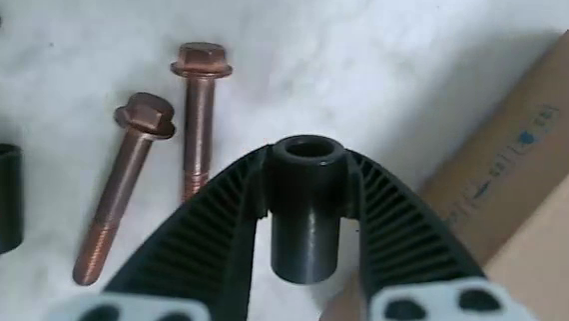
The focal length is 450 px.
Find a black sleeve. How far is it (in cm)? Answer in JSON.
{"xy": [304, 216], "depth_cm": 12.0}
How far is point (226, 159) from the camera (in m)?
0.172
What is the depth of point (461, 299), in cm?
7.9
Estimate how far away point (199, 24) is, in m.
0.162
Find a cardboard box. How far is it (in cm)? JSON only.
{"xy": [559, 167], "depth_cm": 12.8}
